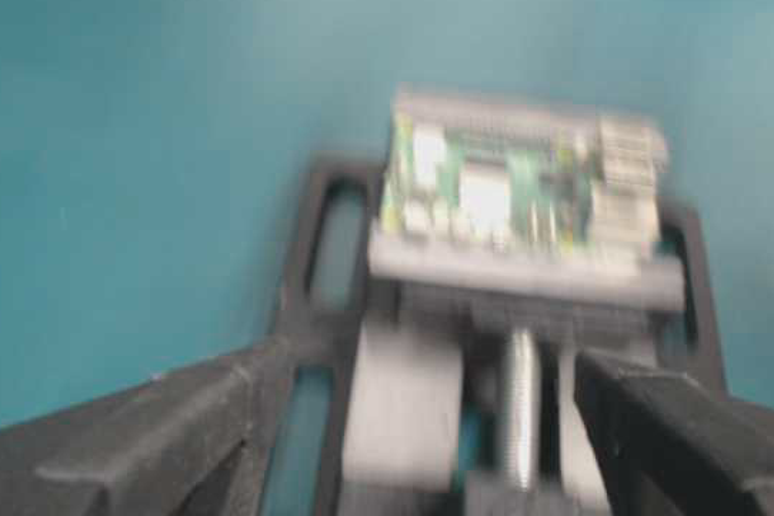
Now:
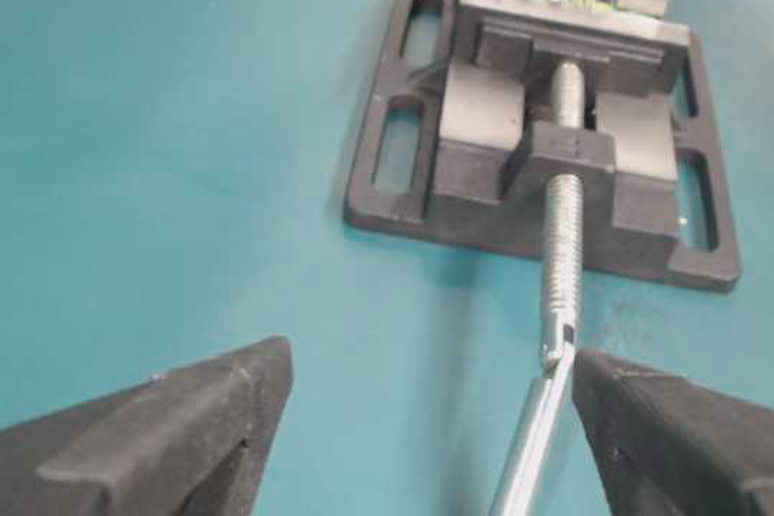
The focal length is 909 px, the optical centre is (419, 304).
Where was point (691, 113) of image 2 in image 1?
[686, 332]
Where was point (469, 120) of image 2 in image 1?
[384, 434]
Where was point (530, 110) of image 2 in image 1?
[472, 383]
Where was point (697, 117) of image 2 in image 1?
[697, 350]
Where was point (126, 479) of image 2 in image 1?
on the gripper
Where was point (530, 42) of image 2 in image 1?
[467, 308]
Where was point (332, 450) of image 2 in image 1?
out of view
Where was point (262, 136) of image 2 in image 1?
hidden
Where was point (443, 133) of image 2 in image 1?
[347, 466]
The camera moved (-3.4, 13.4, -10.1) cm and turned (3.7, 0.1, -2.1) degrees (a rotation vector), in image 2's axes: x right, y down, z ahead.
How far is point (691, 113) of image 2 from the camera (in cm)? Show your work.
In image 1: (686, 332)
Lens distortion: small
With the camera's turn undone = (686, 332) rotated by (-3.7, -0.1, 2.1) degrees = (683, 401)
Disparity in y = 401 − 113 = 288 px
Pixels from centre = 401 − 304 = 97 px
Depth = (focal length × move down − pixels from centre × move ahead) ÷ disparity = (909 × 13.4 − 97 × (-10.1)) ÷ 288 = (12180.6 − (-979.7)) ÷ 288 = 13160.3 ÷ 288 = 45.7 cm
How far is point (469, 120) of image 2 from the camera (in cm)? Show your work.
In image 1: (384, 434)
Lens distortion: small
With the camera's turn undone = (384, 434) rotated by (-3.7, -0.1, 2.1) degrees = (376, 493)
Disparity in y = 493 − 120 = 373 px
Pixels from centre = 493 − 304 = 189 px
Depth = (focal length × move down − pixels from centre × move ahead) ÷ disparity = (909 × 13.4 − 189 × (-10.1)) ÷ 373 = (12180.6 − (-1908.9)) ÷ 373 = 14089.5 ÷ 373 = 37.8 cm
